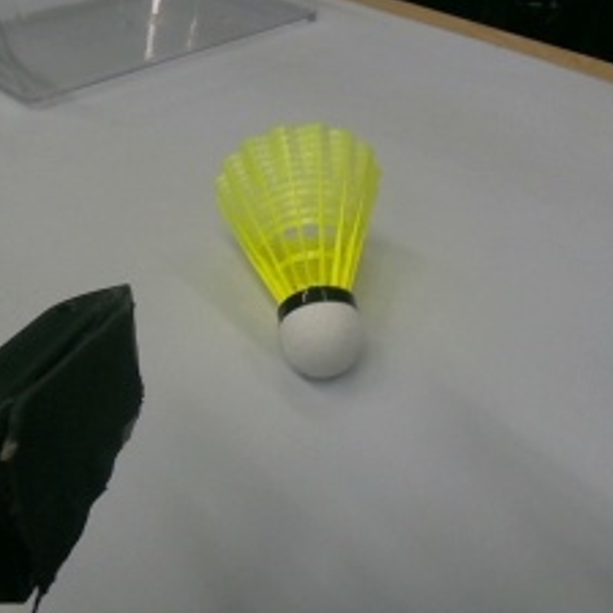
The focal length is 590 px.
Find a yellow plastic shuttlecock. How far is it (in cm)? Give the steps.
Location: (298, 178)
Endpoints: (274, 128), (361, 328)
Span in pixels = √((361 - 274)² + (328 - 128)²) = 218 px
Real span ≈ 7.7 cm
Distance = focal length · real span / span in pixels = 590 · 7.7 / 218 = 20.8 cm
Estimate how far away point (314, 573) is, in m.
0.150
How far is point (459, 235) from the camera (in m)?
0.262
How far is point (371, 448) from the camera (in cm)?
17.8
